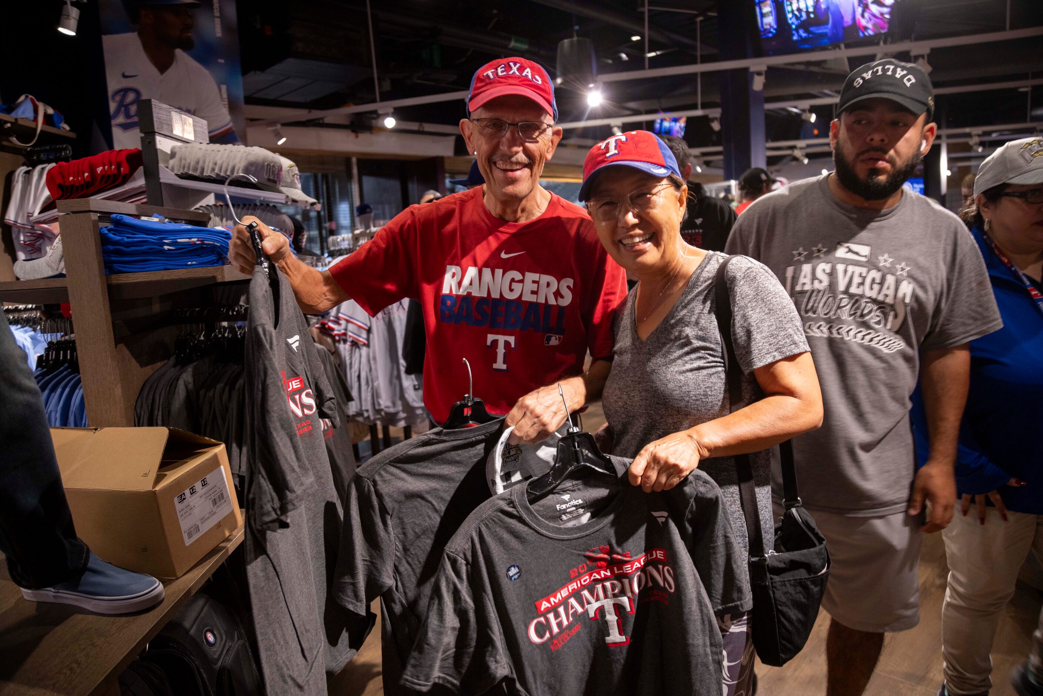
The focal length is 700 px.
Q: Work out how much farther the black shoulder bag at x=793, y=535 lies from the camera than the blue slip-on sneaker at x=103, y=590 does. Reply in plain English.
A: I'd say 0.25 meters.
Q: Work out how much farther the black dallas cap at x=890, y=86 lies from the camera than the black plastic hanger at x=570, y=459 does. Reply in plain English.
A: I'd say 0.28 meters.
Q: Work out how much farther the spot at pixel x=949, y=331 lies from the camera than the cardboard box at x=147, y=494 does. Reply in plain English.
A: I'd say 0.33 meters.
